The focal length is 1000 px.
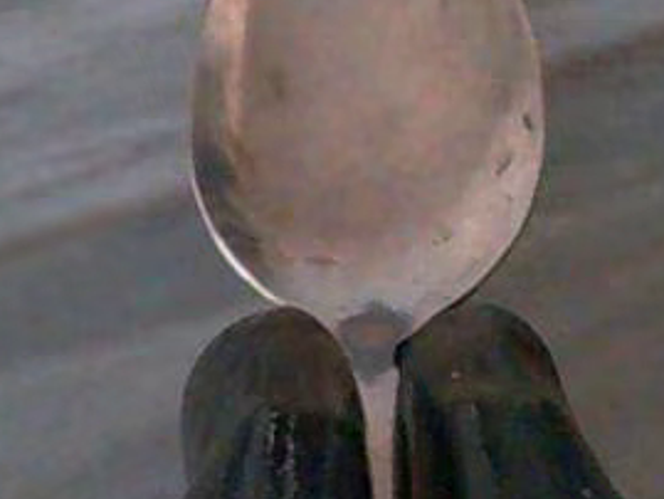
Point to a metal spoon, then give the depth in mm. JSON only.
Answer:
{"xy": [369, 82], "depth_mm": 123}

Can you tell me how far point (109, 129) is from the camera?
8.58 inches

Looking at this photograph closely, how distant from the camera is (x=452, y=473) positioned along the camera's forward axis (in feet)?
0.242

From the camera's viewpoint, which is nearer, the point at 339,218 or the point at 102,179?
the point at 339,218

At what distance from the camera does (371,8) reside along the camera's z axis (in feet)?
0.402

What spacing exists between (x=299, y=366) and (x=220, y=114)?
0.155 ft

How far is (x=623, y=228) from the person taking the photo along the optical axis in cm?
15.8

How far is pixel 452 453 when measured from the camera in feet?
0.247

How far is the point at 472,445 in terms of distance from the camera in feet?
0.244

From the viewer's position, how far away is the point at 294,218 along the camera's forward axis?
12.5 centimetres

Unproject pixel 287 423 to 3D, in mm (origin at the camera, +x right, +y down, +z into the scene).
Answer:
(-3, 13, 76)

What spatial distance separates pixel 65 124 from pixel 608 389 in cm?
14.2

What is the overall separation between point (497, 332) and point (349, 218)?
0.033 m

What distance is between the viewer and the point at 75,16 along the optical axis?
0.902ft

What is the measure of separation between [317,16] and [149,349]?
61mm

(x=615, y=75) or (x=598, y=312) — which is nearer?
(x=598, y=312)

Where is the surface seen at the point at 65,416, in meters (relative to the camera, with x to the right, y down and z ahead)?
(-0.040, 0.025, 0.148)

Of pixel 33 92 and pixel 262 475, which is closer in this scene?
pixel 262 475
